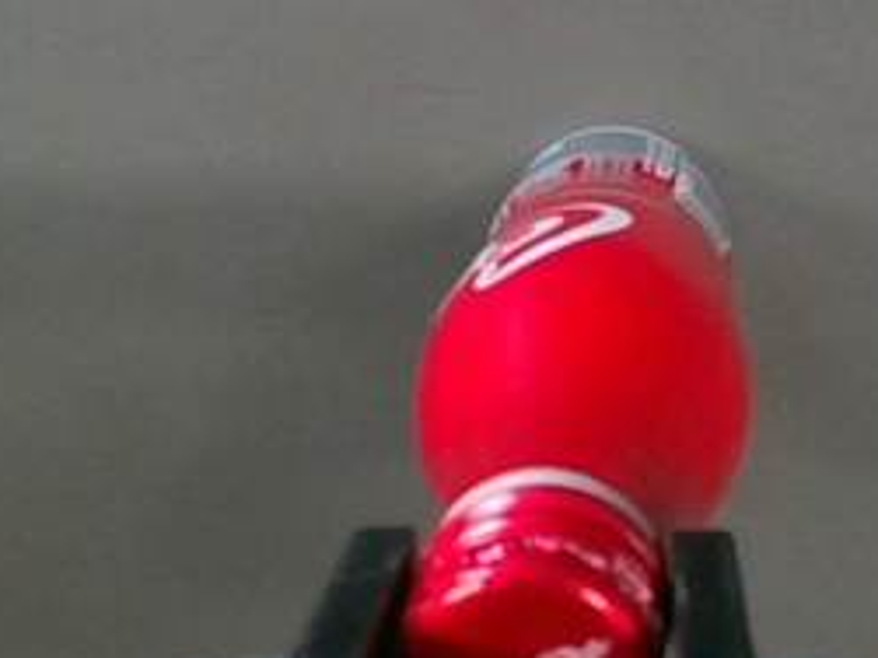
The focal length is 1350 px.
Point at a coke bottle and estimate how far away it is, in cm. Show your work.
Location: (585, 358)
Endpoints: (421, 451), (731, 469)
Size in pixels = sqrt((731 - 421)^2 + (469 - 451)^2) = 311 px
Real size: about 4.3 cm
Depth = focal length * real size / size in pixels = 1350 * 4.3 / 311 = 18.7 cm
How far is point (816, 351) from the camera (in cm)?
31.1
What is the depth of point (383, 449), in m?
0.318
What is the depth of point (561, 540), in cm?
13.4
